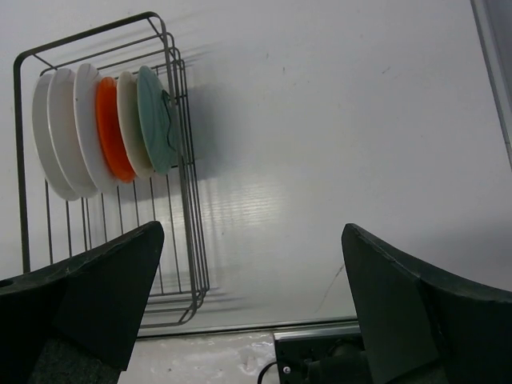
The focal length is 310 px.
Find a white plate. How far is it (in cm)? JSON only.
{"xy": [61, 115], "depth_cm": 37.1}
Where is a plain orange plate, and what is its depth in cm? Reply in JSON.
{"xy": [113, 146], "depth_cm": 38.8}
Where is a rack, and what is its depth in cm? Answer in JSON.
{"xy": [62, 230], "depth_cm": 53.6}
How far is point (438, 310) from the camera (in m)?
0.07
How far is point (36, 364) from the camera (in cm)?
6.9
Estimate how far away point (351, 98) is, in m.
0.45
